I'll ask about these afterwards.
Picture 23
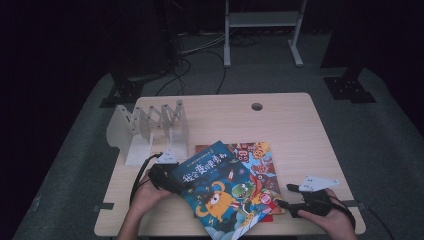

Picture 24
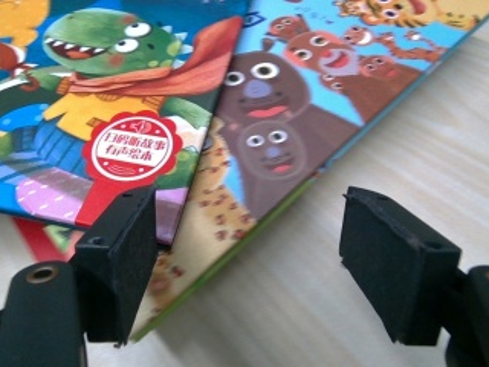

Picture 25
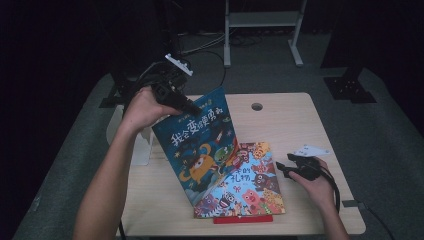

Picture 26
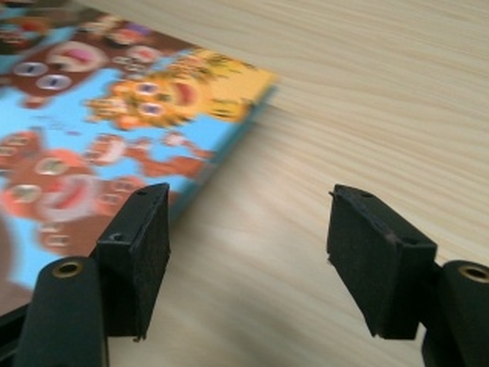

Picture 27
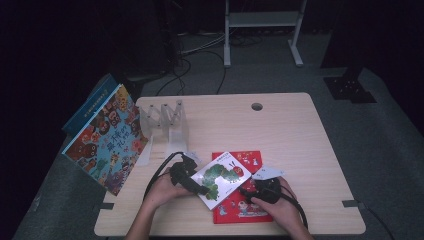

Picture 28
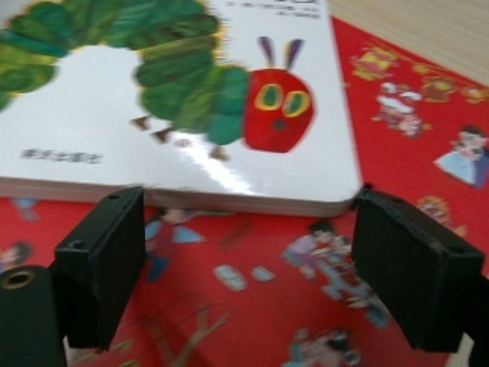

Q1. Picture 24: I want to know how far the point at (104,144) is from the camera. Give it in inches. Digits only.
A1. 4.6

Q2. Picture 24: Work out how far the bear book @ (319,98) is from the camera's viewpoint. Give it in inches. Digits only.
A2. 5.9

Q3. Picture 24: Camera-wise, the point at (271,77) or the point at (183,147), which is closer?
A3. point at (183,147)

